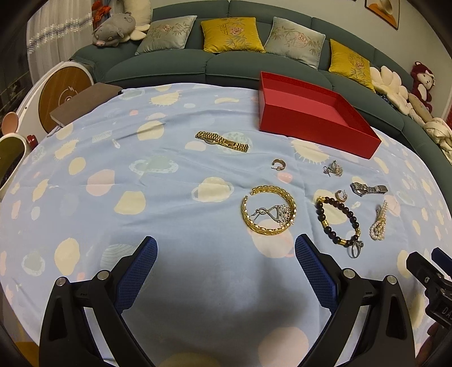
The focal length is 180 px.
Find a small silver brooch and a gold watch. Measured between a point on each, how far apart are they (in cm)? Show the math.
Small silver brooch: pixel (333, 168), depth ≈ 22.4 cm
Gold watch: pixel (222, 141), depth ≈ 24.2 cm
Offset across the image ≈ 16.9 cm
Depth offset = 24.2 − 22.4 = 1.8 cm
Straight-line distance = √(offset across the image² + depth offset²) = √(16.9² + 1.8²) = 17.0 cm
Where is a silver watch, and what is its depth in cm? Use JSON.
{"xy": [367, 189], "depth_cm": 20.6}
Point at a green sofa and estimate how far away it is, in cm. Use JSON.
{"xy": [232, 65], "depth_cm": 73.2}
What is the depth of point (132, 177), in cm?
18.9
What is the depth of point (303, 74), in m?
0.731
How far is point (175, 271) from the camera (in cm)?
13.1
